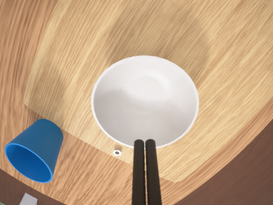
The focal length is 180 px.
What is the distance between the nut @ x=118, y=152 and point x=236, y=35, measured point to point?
~26.3 cm
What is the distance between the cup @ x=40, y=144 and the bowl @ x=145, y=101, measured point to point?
~16.5 cm
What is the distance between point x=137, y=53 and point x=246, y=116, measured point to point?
~20.2 cm
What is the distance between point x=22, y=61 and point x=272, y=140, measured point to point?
~192.0 cm
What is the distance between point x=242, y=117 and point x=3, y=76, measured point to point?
~41.5 cm
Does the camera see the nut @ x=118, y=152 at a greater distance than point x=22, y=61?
yep
